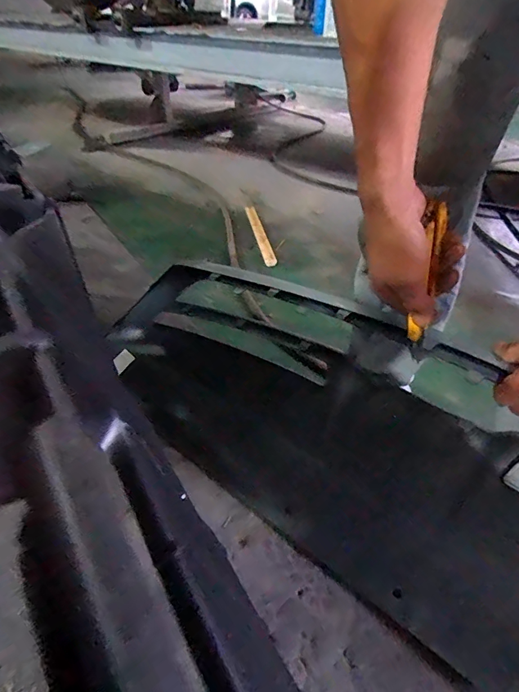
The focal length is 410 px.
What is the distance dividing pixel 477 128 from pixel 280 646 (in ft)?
1.95

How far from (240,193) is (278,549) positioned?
1407 millimetres

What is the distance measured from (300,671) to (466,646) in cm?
18.3

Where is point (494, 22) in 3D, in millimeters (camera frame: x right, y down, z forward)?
(201, -277, 350)

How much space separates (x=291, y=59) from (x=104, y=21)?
0.90 meters

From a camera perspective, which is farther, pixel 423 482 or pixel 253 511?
pixel 253 511

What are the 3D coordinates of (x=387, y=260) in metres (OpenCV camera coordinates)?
(0.115, -0.077, 0.369)

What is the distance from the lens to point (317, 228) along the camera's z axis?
54.77 inches

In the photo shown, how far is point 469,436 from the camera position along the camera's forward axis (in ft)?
1.68

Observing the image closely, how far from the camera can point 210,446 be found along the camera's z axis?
62.1cm

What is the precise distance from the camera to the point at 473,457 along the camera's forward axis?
504 mm

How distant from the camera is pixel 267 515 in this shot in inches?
22.91

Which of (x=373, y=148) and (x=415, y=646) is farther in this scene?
(x=415, y=646)

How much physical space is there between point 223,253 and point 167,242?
0.921 ft

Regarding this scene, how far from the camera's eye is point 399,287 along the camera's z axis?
381 mm

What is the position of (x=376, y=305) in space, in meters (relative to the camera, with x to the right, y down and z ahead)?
(0.156, -0.054, 0.546)

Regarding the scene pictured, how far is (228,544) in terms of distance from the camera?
55.9 cm

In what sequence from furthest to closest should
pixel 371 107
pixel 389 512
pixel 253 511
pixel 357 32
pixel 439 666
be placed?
pixel 253 511 > pixel 389 512 > pixel 439 666 > pixel 371 107 > pixel 357 32

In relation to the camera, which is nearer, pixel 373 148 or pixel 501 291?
pixel 373 148

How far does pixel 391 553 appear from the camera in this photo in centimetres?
50.7

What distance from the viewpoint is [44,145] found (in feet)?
7.99

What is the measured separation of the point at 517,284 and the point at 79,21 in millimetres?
1757

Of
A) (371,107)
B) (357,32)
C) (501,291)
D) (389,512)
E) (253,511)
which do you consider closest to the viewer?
(357,32)
